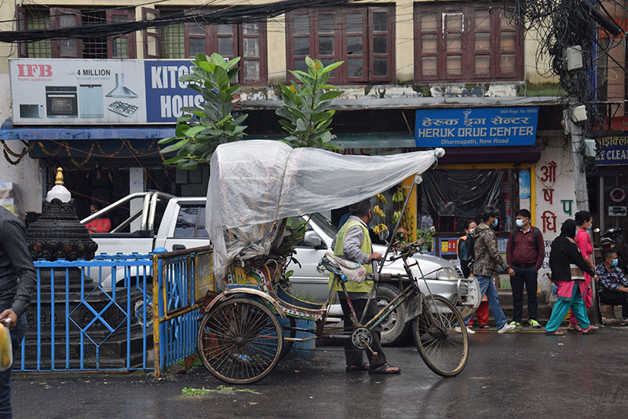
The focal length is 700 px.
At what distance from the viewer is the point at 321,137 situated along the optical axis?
841 cm

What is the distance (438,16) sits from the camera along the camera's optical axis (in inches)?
594

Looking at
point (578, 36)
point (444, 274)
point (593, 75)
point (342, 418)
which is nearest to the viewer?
point (342, 418)

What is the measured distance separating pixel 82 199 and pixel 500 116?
9356 millimetres

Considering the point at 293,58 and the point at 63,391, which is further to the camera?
the point at 293,58

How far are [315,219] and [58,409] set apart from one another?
16.8 ft

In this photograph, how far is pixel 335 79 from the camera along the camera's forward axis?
15.3 metres

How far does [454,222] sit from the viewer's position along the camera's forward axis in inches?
596

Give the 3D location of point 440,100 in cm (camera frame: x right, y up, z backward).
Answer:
(259, 223, -1431)

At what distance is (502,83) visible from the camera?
49.0 ft

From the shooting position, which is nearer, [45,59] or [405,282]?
[405,282]

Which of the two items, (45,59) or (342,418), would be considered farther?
(45,59)

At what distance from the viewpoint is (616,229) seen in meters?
15.7

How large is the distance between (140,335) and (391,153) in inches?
330

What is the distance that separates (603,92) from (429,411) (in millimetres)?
11681

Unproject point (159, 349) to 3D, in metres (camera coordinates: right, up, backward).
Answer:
(-1.58, -1.43, -7.18)

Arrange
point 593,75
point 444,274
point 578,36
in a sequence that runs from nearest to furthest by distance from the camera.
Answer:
point 444,274, point 578,36, point 593,75

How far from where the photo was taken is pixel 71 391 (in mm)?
6820

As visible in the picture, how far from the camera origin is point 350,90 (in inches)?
595

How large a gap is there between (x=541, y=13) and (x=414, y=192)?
15.1 feet

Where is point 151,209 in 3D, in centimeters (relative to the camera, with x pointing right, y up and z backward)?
(-248, 0, -1066)

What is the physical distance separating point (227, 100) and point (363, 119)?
7.00 meters

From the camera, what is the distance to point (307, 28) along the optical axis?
15.3 metres
